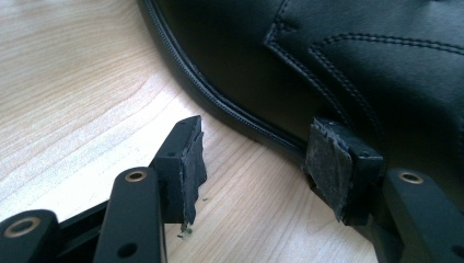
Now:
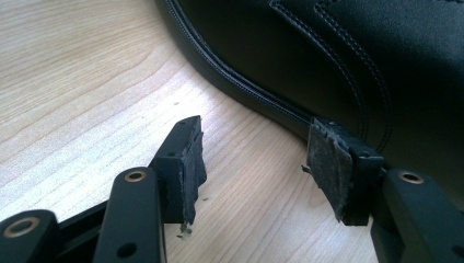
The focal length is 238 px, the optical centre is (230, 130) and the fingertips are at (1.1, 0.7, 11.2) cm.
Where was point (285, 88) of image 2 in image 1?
[280, 119]
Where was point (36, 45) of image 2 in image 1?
[28, 79]
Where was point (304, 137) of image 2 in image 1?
[298, 162]
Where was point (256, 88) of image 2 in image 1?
[252, 118]
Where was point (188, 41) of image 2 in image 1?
[183, 71]
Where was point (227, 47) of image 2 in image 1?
[222, 79]
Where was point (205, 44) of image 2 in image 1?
[200, 75]
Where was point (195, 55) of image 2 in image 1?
[190, 84]
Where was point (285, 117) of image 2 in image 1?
[280, 145]
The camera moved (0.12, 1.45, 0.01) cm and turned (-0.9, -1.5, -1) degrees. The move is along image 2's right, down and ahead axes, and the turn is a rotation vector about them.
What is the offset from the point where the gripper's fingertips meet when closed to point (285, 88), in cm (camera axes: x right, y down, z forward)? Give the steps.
In image 1: (280, 119)
Lens distortion: small
Corrected for the turn = (280, 119) rotated by (0.9, 1.5, 1) degrees = (287, 116)
Parallax in y = 116 − 88 = 28 px
Pixels from centre = 116 − 130 = -14 px
Depth = (focal length × move down − pixels from centre × move ahead) / parallax = (238 × 1.45 − (-14) × 0.01) / 28 = (345.1 − (-0.14)) / 28 = 345.24 / 28 = 12.3 cm
Right of the camera = (x − centre x) × depth / focal length = (285 − 230) × 12.3 / 238 = 2.8 cm
Down from the camera = (y − centre y) × depth / focal length = (88 − 130) × 12.3 / 238 = -2.2 cm
Offset = (right, down, depth) − fingertips = (2.8, -2.2, 12.3) − (1.1, 0.7, 11.2) = (1.7, -2.9, 1.1) cm
Between the fingers? no
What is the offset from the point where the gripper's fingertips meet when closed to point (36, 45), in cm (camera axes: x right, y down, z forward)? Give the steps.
In image 1: (28, 79)
Lens distortion: small
Corrected for the turn = (28, 79) rotated by (0.9, 1.5, 1) degrees = (39, 73)
Parallax in y = 73 − 45 = 28 px
Pixels from centre = 73 − 130 = -57 px
Depth = (focal length × move down − pixels from centre × move ahead) / parallax = (238 × 1.45 − (-57) × 0.01) / 28 = (345.1 − (-0.57)) / 28 = 345.67 / 28 = 12.3 cm
Right of the camera ≈ -10.2 cm
Down from the camera ≈ -4.5 cm
Offset = (right, down, depth) − fingertips = (-10.2, -4.5, 12.3) − (1.1, 0.7, 11.2) = (-11.3, -5.2, 1.1) cm
Between the fingers? no
